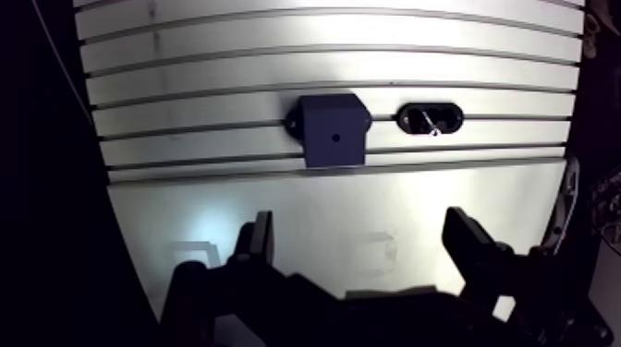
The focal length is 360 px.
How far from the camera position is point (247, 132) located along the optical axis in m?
0.486

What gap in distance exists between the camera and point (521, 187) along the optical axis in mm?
533

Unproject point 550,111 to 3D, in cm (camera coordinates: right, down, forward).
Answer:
(43.0, -11.2, 48.2)

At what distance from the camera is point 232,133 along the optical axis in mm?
485

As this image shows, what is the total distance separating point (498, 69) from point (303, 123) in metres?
0.312

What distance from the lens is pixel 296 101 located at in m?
0.468

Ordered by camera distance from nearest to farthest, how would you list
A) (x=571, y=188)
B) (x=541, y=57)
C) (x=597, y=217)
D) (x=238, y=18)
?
1. (x=238, y=18)
2. (x=541, y=57)
3. (x=571, y=188)
4. (x=597, y=217)

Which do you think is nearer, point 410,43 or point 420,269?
point 410,43

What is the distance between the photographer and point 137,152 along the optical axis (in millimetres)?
491

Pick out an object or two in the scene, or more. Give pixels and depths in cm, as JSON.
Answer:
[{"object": "bolt", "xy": [426, 121], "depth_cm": 45.6}]

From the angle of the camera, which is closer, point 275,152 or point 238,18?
point 238,18

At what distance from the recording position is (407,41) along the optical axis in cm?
43.4

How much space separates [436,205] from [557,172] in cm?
25.8

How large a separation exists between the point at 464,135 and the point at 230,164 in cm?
35.5

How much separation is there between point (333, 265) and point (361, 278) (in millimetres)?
63

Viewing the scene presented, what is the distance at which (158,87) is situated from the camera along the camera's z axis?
0.449 metres

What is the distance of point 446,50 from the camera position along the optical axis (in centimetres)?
44.7

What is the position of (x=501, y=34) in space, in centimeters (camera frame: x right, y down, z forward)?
(29.9, -20.9, 42.7)
